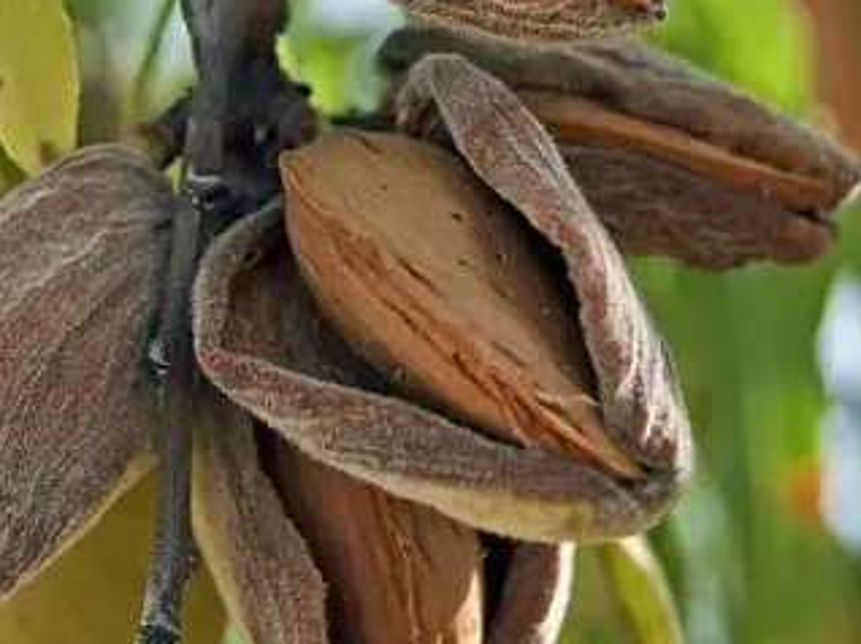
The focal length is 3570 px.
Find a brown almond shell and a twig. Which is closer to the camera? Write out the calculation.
Brown almond shell: at (418, 437), depth ≈ 23.8 cm
Twig: at (209, 198), depth ≈ 26.3 cm
Compare the depths: 23.8 < 26.3
Closer: brown almond shell
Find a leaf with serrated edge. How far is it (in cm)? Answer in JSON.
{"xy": [6, 25], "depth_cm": 27.6}
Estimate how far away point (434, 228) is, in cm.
24.9
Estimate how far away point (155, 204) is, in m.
0.263
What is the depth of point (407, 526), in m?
0.252
